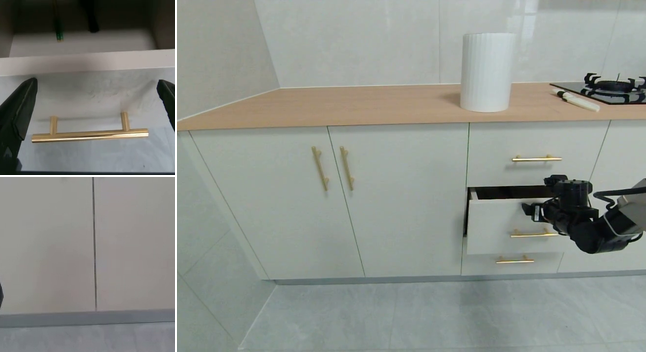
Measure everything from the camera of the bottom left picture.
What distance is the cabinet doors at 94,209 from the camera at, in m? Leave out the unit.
0.723
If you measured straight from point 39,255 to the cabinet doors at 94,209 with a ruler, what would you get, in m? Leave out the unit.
0.183
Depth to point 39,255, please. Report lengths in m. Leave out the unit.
0.787
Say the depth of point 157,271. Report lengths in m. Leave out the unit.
0.834
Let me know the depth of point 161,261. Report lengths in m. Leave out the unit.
0.815
